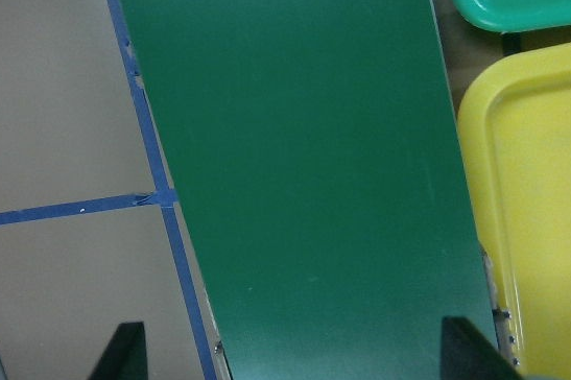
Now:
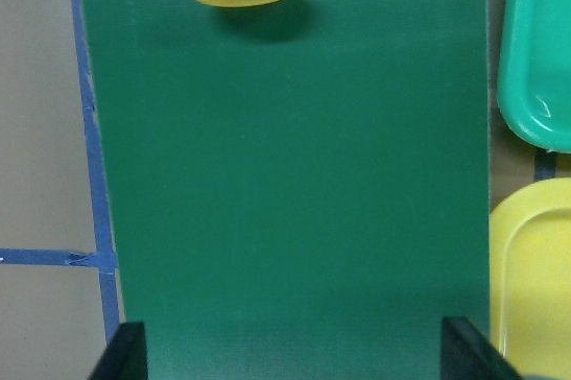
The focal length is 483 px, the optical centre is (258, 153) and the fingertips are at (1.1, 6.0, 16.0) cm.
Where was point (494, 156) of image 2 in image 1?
[467, 50]
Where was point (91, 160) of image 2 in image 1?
[140, 115]
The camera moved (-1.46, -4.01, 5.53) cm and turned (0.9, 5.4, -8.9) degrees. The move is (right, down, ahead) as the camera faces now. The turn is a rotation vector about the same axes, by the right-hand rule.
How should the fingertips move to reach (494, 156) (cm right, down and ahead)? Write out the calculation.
Match in image 1: (467, 50)
Lens distortion: small
Corrected for the turn = (467, 50) rotated by (-0.9, -5.4, 8.9) degrees = (427, 90)
Shift in x = 427 - 494 = -67 px
Pixels from centre = 427 - 258 = 169 px
Depth = (focal length * move right - pixels from centre * move ahead) / shift = (483 * (-1.46) - 169 * 5.53) / (-67) = (-705.18 - 934.57) / (-67) = -1639.75 / (-67) = 24.5 cm
Right of the camera = (x - centre x) * depth / focal length = (494 - 258) * 24.5 / 483 = 12.0 cm
Down from the camera = (y - centre y) * depth / focal length = (156 - 153) * 24.5 / 483 = 0.2 cm
From the fingertips = (right, down, depth) - fingertips = (12.0, 0.2, 24.5) - (1.1, 6.0, 16.0) = (10.9, -5.8, 8.5) cm
Would closing now pinch that exact spot? no
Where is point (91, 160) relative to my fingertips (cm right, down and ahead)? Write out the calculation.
Match in image 1: (140, 115)
Lens distortion: small
Corrected for the turn = (140, 115) rotated by (-0.9, -5.4, 8.9) degrees = (98, 100)
Shift in y = 100 - 160 = -60 px
Pixels from centre = 100 - 153 = -53 px
Depth = (focal length * move down - pixels from centre * move ahead) / shift = (483 * (-4.01) - (-53) * 5.53) / (-60) = (-1936.83 - (-293.09)) / (-60) = -1643.74 / (-60) = 27.4 cm
Right of the camera = (x - centre x) * depth / focal length = (91 - 258) * 27.4 / 483 = -9.5 cm
Down from the camera = (y - centre y) * depth / focal length = (160 - 153) * 27.4 / 483 = 0.4 cm
From the fingertips = (right, down, depth) - fingertips = (-9.5, 0.4, 27.4) - (1.1, 6.0, 16.0) = (-10.6, -5.6, 11.4) cm
Would closing now pinch that exact spot? no
